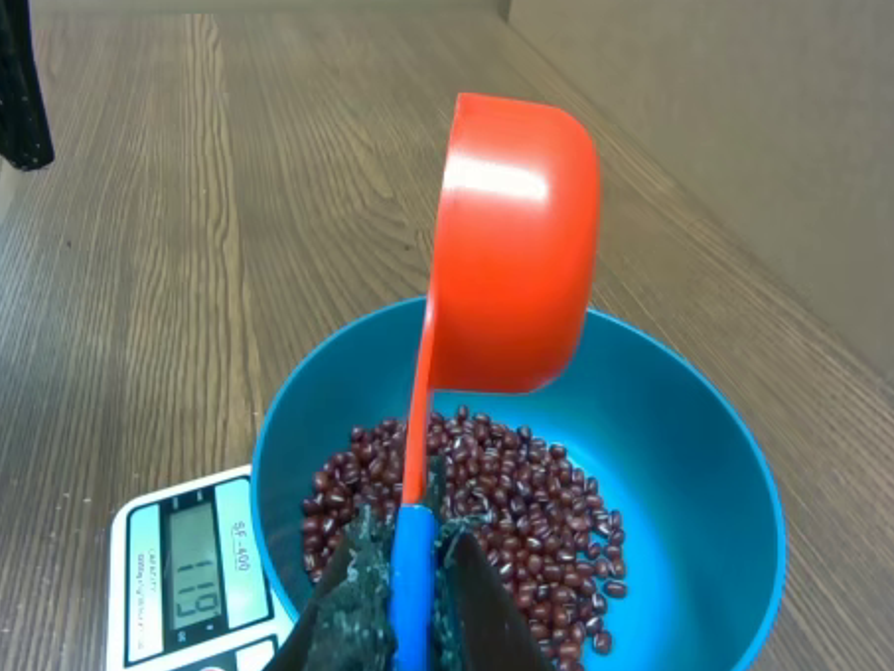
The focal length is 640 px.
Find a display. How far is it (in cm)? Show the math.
Pixel: (194, 557)
Opposite edges: (190, 508), (197, 620)
Size in pixels = √((197 − 190)² + (620 − 508)²) = 112 px
Actual size ≈ 4.8 cm
Depth = focal length × actual size ÷ size in pixels = 640 × 4.8 ÷ 112 = 27.4 cm
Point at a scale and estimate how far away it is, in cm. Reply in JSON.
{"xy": [200, 618], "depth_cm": 24.9}
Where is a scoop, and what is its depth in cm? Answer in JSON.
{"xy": [498, 360], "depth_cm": 12.1}
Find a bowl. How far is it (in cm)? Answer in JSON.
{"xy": [642, 419], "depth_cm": 26.2}
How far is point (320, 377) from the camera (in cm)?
24.3
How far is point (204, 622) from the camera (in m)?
0.245
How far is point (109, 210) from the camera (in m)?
0.481
